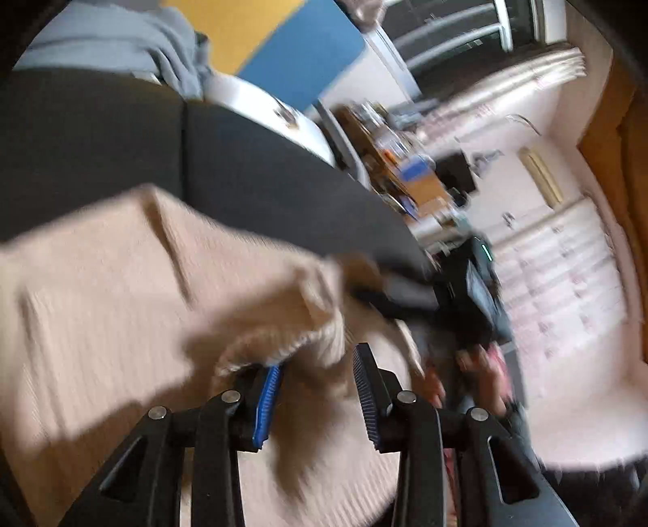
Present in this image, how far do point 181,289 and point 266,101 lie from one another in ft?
2.403

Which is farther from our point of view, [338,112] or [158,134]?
[338,112]

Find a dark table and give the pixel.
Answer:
(101,134)

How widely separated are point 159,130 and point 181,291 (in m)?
0.219

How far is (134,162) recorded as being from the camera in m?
0.170

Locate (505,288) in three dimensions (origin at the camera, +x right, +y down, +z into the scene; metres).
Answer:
(2.251, 0.073, 2.405)

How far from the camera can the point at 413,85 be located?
113.2 cm

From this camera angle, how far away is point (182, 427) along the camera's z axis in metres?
0.063

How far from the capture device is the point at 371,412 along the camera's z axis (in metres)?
0.078

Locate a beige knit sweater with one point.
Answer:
(121, 292)

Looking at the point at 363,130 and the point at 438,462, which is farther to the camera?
the point at 363,130

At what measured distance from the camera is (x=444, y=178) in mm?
2154

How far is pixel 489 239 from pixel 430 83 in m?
2.053

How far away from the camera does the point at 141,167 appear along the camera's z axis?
17.7cm

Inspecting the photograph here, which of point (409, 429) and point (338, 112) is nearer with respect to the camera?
point (409, 429)

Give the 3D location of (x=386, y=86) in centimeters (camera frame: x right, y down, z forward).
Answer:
(39.3, -113.2, 108.4)

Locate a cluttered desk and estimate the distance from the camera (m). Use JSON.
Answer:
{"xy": [409, 170], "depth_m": 1.429}

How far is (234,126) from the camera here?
0.324 meters

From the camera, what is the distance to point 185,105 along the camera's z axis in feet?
0.801

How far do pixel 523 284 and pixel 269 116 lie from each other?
3136mm
